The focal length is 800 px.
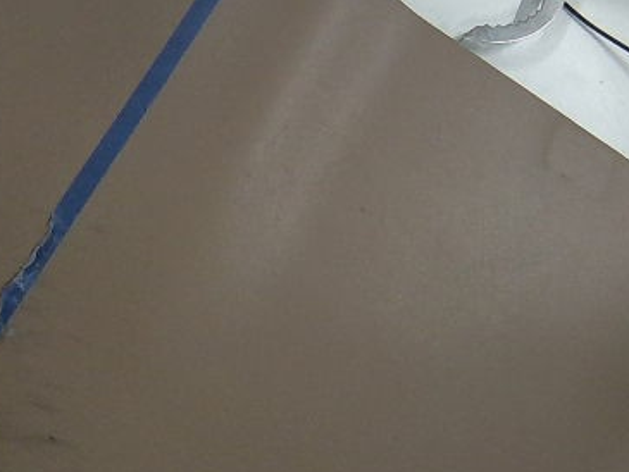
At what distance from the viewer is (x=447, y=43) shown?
44.1cm

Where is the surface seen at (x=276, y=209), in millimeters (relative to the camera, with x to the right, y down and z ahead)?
(-19, -13, 391)

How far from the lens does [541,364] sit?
421 millimetres

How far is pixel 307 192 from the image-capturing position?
397mm

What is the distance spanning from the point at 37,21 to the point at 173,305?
0.15 metres

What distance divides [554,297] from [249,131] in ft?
0.61

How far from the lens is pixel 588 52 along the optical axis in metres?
0.61

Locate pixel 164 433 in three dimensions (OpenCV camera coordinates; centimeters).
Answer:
(-6.6, 8.7, 35.3)

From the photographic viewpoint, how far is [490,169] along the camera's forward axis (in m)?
0.43

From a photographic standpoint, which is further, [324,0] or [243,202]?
[324,0]

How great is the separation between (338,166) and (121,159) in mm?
108

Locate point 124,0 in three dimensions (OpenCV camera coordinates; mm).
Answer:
(-92, -114, 387)

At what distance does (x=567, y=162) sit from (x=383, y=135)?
112 mm

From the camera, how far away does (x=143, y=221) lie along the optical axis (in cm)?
36.9

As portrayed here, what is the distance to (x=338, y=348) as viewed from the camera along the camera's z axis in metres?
0.39

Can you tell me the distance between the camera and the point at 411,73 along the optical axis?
0.43m

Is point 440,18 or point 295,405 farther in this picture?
point 440,18

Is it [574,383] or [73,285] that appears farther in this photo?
[574,383]

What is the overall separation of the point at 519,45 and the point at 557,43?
34 millimetres

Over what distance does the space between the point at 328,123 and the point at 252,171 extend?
0.05m

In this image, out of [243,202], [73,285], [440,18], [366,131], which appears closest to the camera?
[73,285]

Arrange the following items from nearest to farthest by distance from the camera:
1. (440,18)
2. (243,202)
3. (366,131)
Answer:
(243,202)
(366,131)
(440,18)

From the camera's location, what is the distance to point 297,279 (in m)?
0.39
